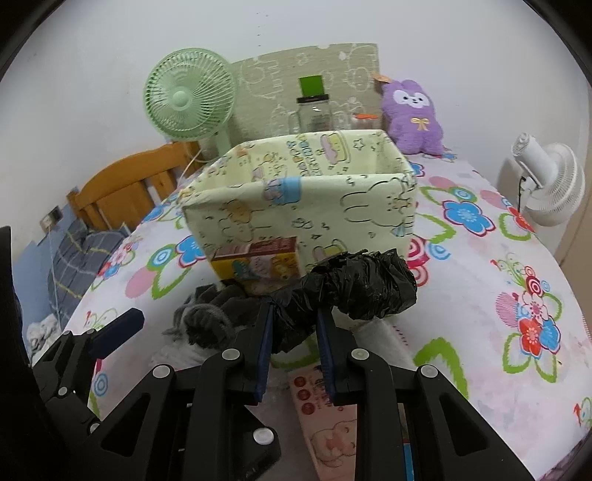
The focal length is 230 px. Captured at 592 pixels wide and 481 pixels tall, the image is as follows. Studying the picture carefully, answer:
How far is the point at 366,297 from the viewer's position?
0.11 m

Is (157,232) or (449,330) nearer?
(449,330)

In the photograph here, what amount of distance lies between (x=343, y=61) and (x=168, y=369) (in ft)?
2.16

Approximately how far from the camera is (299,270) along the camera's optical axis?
0.17m

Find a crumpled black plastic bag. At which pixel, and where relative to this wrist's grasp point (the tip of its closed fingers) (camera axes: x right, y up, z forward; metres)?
[363, 289], offset (0.035, 0.018, -0.014)

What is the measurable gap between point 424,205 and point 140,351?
37.9cm

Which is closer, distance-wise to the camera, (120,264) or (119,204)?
(120,264)

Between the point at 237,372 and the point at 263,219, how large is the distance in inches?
4.95

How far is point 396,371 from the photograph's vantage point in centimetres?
7.1

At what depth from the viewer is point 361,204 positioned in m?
0.15

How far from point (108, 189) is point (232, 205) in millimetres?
975

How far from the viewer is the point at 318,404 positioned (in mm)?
118

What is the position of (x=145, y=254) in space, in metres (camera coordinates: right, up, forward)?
(-0.237, -0.001, 0.308)

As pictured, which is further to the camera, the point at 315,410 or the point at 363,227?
the point at 363,227

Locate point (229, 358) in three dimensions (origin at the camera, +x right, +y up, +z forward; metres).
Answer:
(-0.023, -0.038, 0.073)

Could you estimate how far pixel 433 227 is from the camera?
9.12 inches

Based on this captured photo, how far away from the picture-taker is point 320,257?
19.3cm

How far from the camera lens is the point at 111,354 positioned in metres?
0.17

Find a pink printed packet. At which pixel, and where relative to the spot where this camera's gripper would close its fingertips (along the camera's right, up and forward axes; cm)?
(326, 418), offset (1.8, -6.2, -1.9)
